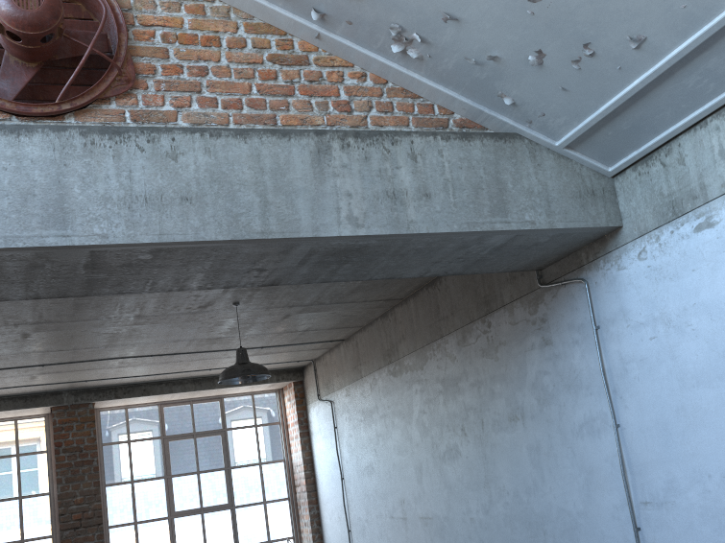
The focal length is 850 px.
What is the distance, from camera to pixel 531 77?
504 cm

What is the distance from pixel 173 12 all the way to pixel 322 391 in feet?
26.1

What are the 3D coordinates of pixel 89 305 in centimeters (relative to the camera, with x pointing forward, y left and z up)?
(764, 239, -30)

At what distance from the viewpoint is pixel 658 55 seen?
4544mm

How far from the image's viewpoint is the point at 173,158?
15.6 ft

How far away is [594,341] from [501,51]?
2.21 meters

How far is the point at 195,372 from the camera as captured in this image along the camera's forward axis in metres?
12.2

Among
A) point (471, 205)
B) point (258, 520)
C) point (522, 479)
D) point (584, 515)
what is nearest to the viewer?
point (471, 205)

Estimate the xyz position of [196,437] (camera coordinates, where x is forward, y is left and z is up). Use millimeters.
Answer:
(13292, 2563, -2581)

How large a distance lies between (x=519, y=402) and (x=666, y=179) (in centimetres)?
254

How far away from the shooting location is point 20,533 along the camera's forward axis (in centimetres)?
1219

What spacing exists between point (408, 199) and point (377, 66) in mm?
882

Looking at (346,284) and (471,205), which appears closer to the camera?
(471,205)

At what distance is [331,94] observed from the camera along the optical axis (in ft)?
17.4

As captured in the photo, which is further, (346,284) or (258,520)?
(258,520)

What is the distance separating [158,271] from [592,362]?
3.07 meters

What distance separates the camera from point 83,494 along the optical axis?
11870 mm

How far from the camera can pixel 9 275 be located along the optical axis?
482 centimetres

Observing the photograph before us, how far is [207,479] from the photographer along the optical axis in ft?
43.3

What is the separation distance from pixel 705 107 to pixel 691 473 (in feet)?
7.23

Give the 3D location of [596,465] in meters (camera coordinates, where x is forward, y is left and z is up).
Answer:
(6.04, -1.69, -1.41)

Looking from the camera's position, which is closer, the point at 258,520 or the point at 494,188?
the point at 494,188

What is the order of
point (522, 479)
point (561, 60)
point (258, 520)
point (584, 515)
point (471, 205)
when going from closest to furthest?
point (561, 60), point (471, 205), point (584, 515), point (522, 479), point (258, 520)
